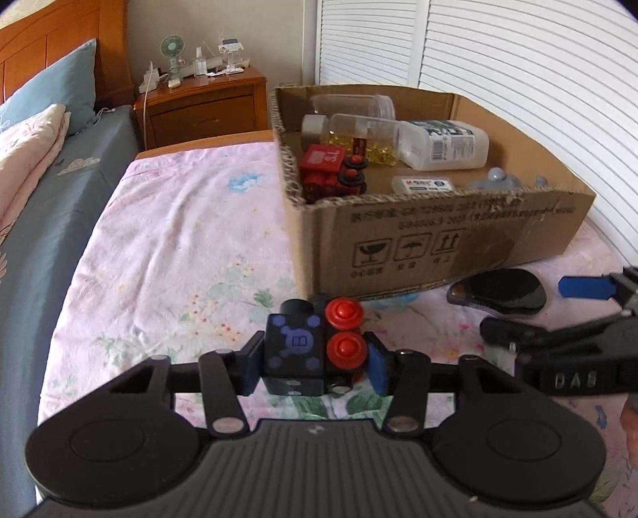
[request] Which is at less depth: the wooden nightstand located at column 203, row 104 or the pink floral bedspread located at column 179, row 239?
[reply] In this photo, of the wooden nightstand located at column 203, row 104 and the pink floral bedspread located at column 179, row 239, the one closer to the camera is the pink floral bedspread.
[request] Which is at less depth: the white labelled bottle located at column 442, row 146 or the black toy train located at column 315, row 351?
[reply] In this photo, of the white labelled bottle located at column 442, row 146 and the black toy train located at column 315, row 351, the one closer to the camera is the black toy train.
[request] Which is at less depth: the surface at column 70, row 254 or the cardboard box located at column 438, row 243?
[reply] In this photo, of the surface at column 70, row 254 and the cardboard box located at column 438, row 243, the one closer to the camera is the cardboard box located at column 438, row 243.
[request] Which is at less depth: the surface at column 86, row 189 or the surface at column 196, row 356?
[reply] In this photo, of the surface at column 86, row 189 and the surface at column 196, row 356, the one closer to the camera is the surface at column 196, row 356.
[request] Which is at less depth: the red toy train located at column 332, row 173 or the surface at column 353, row 303?
[reply] In this photo, of the red toy train located at column 332, row 173 and the surface at column 353, row 303, the one closer to the camera is the surface at column 353, row 303.
